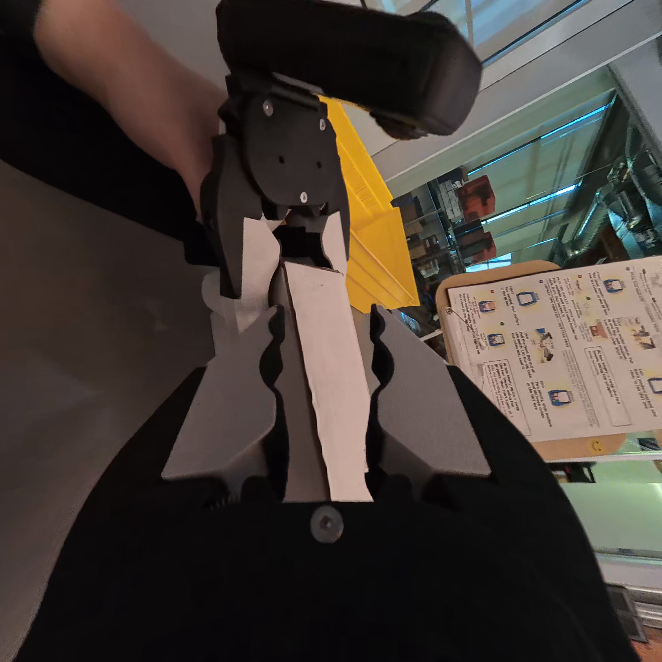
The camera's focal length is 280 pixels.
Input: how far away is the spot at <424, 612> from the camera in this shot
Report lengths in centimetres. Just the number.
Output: 4.1
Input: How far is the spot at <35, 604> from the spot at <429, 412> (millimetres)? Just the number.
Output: 183
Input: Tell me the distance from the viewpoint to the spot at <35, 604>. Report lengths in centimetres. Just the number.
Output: 11.7
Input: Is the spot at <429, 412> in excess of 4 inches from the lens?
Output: no
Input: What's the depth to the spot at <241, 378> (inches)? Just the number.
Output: 3.5
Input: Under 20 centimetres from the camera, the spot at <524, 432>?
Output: no
